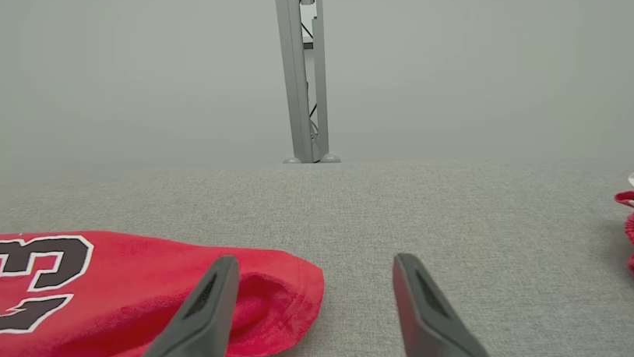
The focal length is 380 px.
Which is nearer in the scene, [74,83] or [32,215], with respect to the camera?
[32,215]

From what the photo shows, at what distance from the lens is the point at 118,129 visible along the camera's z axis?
2.418 ft

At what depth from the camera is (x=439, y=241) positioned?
27.9 centimetres

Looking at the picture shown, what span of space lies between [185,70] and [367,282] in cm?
56.3

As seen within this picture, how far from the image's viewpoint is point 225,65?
26.45 inches

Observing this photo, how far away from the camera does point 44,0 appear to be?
25.20 inches

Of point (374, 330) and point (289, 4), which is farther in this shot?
point (289, 4)

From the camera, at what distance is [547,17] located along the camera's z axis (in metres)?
0.604

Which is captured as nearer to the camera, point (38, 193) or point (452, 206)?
point (452, 206)

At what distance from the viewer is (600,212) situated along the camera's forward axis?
30.8 cm

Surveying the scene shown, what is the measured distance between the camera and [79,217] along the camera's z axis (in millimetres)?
342

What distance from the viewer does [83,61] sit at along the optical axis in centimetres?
68.2

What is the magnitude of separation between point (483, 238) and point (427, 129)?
0.445 meters

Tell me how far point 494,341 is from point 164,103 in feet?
2.186

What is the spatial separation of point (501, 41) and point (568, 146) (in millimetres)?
228

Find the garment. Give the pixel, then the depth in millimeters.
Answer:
[8,310], 183 millimeters

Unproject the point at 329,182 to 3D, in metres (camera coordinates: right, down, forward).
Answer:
(0.011, 0.004, 0.380)

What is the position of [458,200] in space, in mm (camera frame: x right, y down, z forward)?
(121, 19, 334)
